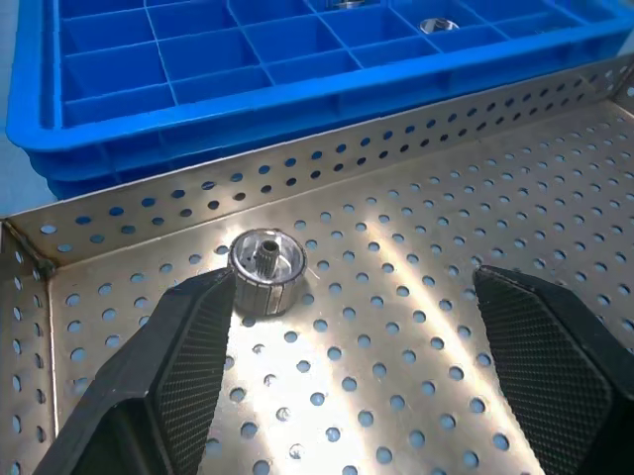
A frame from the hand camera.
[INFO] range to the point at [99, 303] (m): 0.194
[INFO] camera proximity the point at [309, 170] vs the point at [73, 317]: point at [73, 317]
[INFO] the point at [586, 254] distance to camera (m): 0.231
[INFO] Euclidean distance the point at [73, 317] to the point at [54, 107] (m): 0.116
